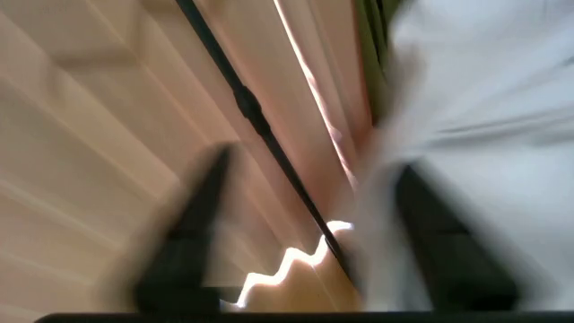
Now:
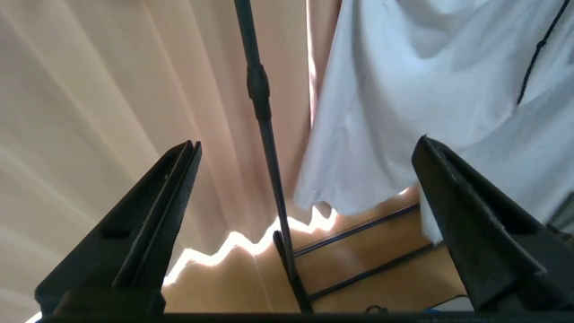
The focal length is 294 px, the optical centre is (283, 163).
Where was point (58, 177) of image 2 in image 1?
[119, 230]
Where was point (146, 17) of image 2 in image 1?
[149, 76]
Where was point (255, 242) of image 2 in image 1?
[311, 253]
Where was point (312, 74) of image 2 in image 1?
[310, 78]
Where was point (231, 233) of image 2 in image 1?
[287, 250]
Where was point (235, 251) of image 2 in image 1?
[294, 266]
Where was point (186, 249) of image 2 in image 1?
[249, 274]
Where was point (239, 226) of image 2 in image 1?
[291, 241]
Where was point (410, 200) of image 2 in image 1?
hidden
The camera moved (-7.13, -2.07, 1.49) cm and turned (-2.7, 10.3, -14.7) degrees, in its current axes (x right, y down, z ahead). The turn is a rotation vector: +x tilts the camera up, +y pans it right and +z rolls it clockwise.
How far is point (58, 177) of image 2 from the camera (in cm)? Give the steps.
In image 1: (119, 230)
Lens distortion: small
Corrected for the turn = (119, 230) rotated by (2.7, -10.3, 14.7) degrees = (31, 167)
Shift in x = 31 - 58 = -27 px
Pixels from centre = 31 - 283 = -252 px
Depth = (focal length × move right - pixels from centre × move ahead) / shift = (294 × (-7.13) - (-252) × 1.49) / (-27) = (-2096.22 - (-375.48)) / (-27) = -1720.74 / (-27) = 63.7 cm
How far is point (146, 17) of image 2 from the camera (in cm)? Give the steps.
In image 1: (149, 76)
Lens distortion: small
Corrected for the turn = (149, 76) rotated by (2.7, -10.3, 14.7) degrees = (109, 9)
Shift in x = 109 - 146 = -37 px
Pixels from centre = 109 - 283 = -174 px
Depth = (focal length × move right - pixels from centre × move ahead) / shift = (294 × (-7.13) - (-174) × 1.49) / (-37) = (-2096.22 - (-259.26)) / (-37) = -1836.96 / (-37) = 49.6 cm
